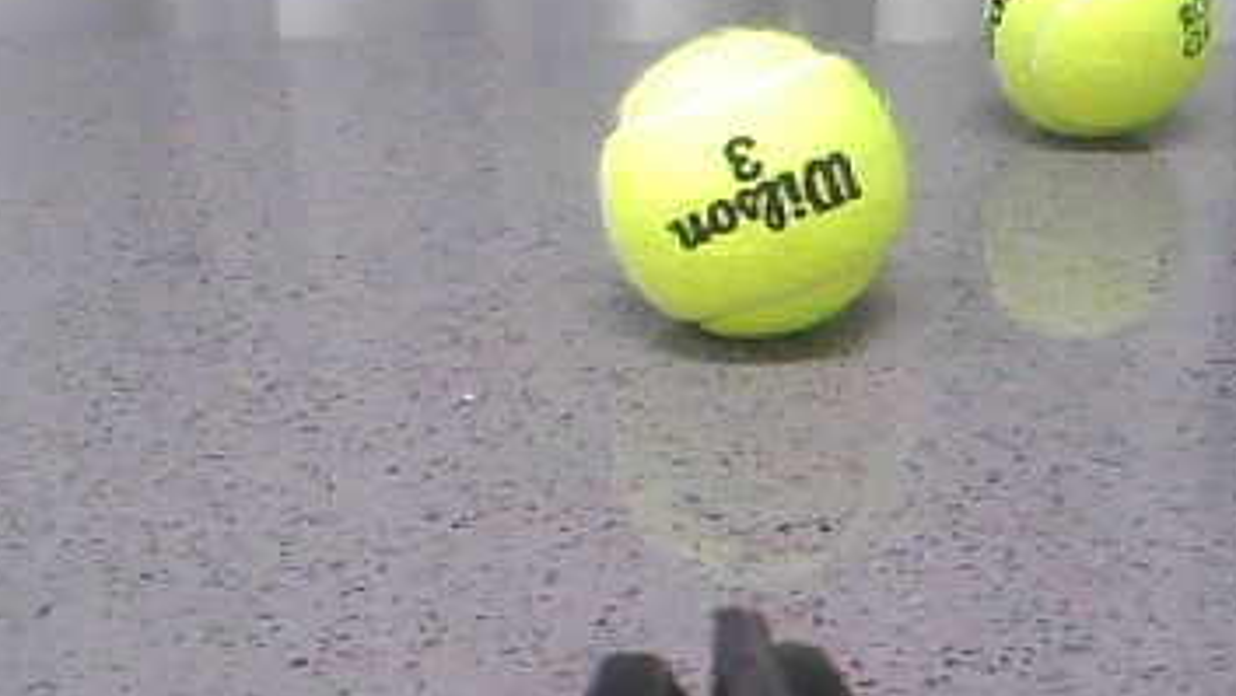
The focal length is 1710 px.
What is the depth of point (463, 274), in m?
0.436
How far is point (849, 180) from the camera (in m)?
0.365
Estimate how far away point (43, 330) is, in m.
0.407
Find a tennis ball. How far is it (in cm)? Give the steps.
Position in the image: (751, 162)
Edges: (600, 181), (905, 181)
Apparent size = 905 - 600 = 305 px
Real size ≈ 6.7 cm
Depth = focal length × real size / apparent size = 1710 × 6.7 / 305 = 37.6 cm
